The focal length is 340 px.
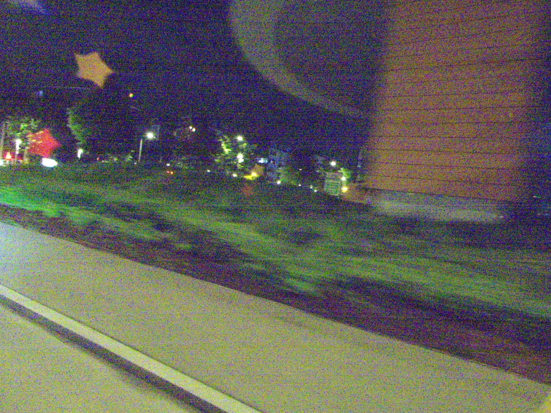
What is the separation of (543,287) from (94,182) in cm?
1435

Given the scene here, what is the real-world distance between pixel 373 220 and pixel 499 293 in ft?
9.16

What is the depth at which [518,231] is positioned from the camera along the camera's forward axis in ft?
20.0

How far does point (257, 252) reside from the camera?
237 inches

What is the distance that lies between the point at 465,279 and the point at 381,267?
1.22 metres

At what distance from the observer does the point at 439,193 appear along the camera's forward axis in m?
7.17

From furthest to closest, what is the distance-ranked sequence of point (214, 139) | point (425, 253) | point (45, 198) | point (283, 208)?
point (214, 139) → point (45, 198) → point (283, 208) → point (425, 253)

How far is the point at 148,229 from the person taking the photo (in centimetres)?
842

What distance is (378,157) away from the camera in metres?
7.92

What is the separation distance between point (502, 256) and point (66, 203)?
1180 centimetres

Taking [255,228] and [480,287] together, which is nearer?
[480,287]

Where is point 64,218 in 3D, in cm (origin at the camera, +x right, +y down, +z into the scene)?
(-595, 33, 1004)

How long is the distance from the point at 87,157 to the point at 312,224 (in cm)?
2459

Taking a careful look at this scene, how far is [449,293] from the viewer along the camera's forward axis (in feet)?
14.4

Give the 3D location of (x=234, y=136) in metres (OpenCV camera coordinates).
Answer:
(-6.76, -11.41, 58.20)

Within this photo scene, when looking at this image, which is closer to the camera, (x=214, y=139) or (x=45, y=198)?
(x=45, y=198)

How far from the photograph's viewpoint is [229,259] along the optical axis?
6.58 m

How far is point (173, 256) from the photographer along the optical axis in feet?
22.7

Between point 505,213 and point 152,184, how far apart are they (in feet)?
35.7

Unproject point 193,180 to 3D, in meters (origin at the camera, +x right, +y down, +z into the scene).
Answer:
(-2.85, -0.86, 12.16)

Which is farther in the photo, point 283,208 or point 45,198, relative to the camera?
point 45,198

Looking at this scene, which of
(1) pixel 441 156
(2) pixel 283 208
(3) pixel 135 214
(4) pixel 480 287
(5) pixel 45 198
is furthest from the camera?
(5) pixel 45 198

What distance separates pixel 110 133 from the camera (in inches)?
1529
